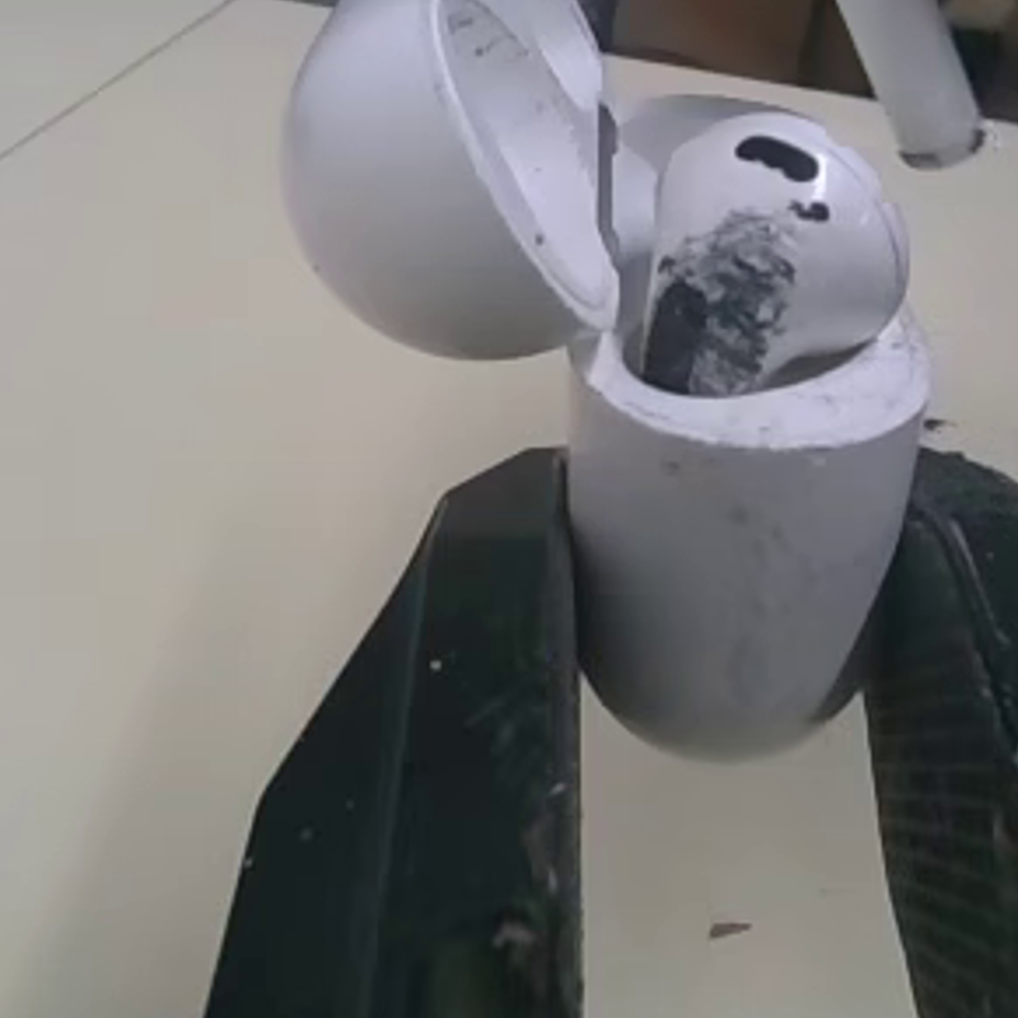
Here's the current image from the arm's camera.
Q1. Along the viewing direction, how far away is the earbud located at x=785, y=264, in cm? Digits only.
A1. 7.4

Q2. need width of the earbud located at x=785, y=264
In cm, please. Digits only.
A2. 1.4

